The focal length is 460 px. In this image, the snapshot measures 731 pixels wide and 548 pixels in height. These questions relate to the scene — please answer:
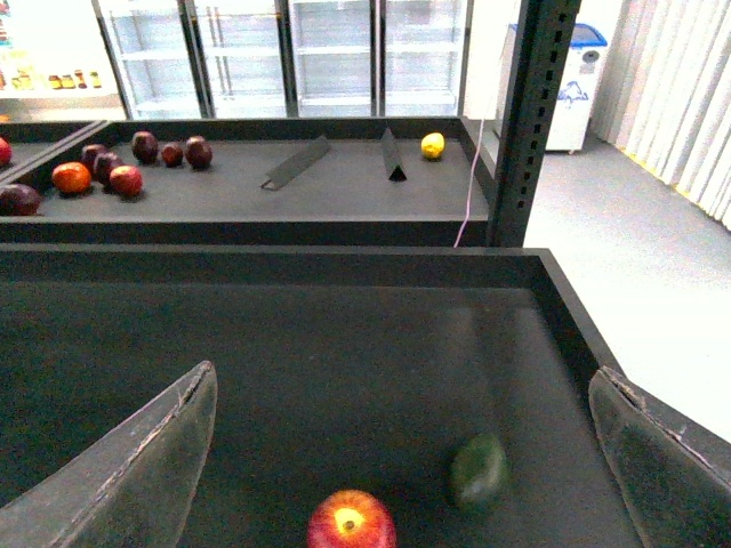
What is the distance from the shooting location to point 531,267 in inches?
30.96

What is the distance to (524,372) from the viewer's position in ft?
2.121

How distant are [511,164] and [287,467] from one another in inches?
21.81

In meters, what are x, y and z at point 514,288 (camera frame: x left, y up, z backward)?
(-0.266, -0.016, -0.813)

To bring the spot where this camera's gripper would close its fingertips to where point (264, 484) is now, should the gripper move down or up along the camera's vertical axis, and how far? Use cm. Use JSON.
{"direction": "down", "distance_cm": 20.2}

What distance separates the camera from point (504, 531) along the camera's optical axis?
450mm

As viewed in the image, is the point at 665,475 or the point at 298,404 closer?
the point at 665,475

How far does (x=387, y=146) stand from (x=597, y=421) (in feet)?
4.298

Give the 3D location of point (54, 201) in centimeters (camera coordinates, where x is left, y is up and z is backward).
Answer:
(76.2, 19.1, -110.1)

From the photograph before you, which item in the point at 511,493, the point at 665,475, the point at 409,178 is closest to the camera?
the point at 665,475

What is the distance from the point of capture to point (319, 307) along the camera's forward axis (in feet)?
2.529

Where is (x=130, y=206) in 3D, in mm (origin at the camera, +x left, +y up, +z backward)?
(564, 177, -1085)

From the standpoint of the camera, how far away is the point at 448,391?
61.7 centimetres

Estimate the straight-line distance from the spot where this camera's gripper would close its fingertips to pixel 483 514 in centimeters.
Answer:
43.9

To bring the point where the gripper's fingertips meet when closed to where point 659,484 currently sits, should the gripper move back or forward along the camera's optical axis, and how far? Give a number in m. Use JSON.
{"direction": "back", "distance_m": 0.022}

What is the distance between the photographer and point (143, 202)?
109.7 centimetres

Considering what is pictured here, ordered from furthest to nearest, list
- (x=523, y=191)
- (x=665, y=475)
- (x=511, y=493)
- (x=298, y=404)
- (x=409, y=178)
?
(x=409, y=178) > (x=523, y=191) > (x=298, y=404) > (x=511, y=493) > (x=665, y=475)

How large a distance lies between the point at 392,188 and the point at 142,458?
1112mm

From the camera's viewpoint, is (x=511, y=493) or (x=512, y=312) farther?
(x=512, y=312)

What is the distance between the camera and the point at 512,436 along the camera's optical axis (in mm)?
547

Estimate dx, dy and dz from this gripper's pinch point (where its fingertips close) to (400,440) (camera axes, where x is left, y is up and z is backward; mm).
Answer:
(-33, -170, -444)

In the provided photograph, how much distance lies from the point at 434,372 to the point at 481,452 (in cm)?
16.9

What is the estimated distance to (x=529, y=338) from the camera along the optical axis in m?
0.708

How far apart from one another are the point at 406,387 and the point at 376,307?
0.183 metres

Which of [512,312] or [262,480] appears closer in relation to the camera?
[262,480]

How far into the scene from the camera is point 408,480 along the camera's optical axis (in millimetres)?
497

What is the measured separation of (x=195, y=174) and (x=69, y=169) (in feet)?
0.981
